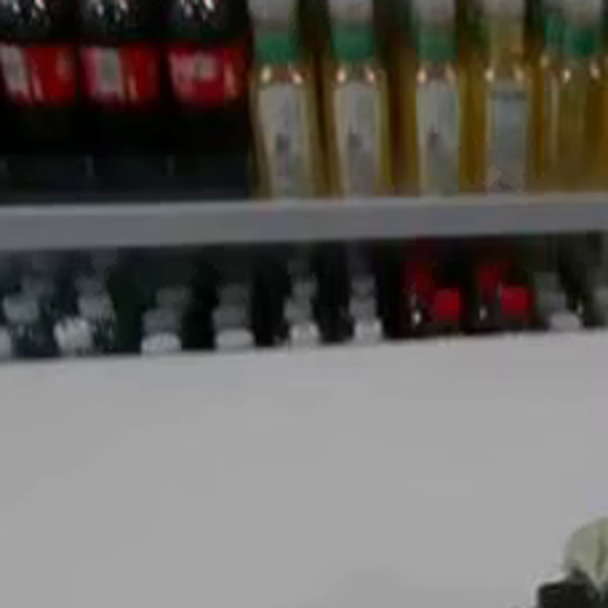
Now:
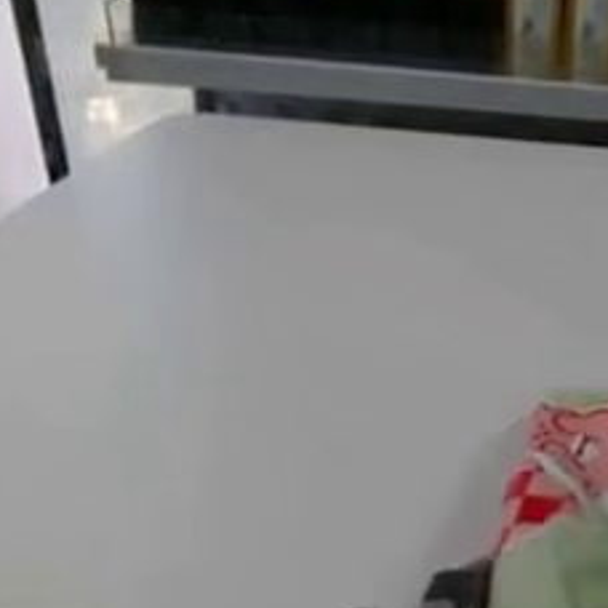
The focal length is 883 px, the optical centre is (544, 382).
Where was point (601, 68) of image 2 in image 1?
[374, 180]
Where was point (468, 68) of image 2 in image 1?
[214, 196]
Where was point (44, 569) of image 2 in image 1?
out of view
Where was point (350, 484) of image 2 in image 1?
out of view
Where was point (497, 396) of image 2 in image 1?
out of view
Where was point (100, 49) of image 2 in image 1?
out of view
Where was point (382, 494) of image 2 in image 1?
out of view
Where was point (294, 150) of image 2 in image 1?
out of view
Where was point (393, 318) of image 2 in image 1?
out of view
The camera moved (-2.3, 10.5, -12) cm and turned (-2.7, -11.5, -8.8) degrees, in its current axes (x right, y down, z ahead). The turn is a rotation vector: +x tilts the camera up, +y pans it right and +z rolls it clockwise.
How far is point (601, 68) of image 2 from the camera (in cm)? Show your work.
Match in image 1: (374, 180)
Lens distortion: small
Corrected for the turn = (374, 180) rotated by (2.7, 11.5, 8.8) degrees = (587, 129)
Disparity in y = 129 - 68 = 61 px
Pixels from centre = 129 - 382 = -253 px
Depth = (focal length * move down - pixels from centre * move ahead) / disparity = (883 * 10.5 - (-253) * (-12)) / 61 = (9271.5 - 3036) / 61 = 6235.5 / 61 = 102.2 cm
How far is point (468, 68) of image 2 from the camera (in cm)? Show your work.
Match in image 1: (214, 196)
Lens distortion: small
Corrected for the turn = (214, 196) rotated by (2.7, 11.5, 8.8) degrees = (435, 129)
Disparity in y = 129 - 68 = 61 px
Pixels from centre = 129 - 382 = -253 px
Depth = (focal length * move down - pixels from centre * move ahead) / disparity = (883 * 10.5 - (-253) * (-12)) / 61 = (9271.5 - 3036) / 61 = 6235.5 / 61 = 102.2 cm
